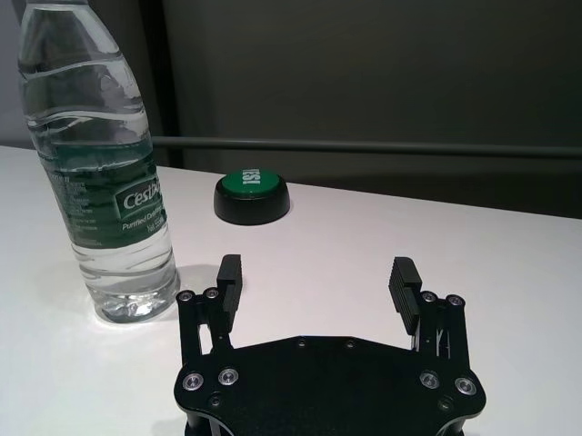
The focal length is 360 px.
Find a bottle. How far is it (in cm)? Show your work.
Position in the image: (105, 173)
Opposite edges: (45, 173), (151, 141)
Apparent size = √((151 - 45)² + (173 - 141)²) = 111 px
Actual size ≈ 6.1 cm
Depth = focal length × actual size / apparent size = 360 × 6.1 / 111 = 19.8 cm
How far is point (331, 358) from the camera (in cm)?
10.6
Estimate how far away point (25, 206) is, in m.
0.416
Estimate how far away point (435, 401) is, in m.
0.096
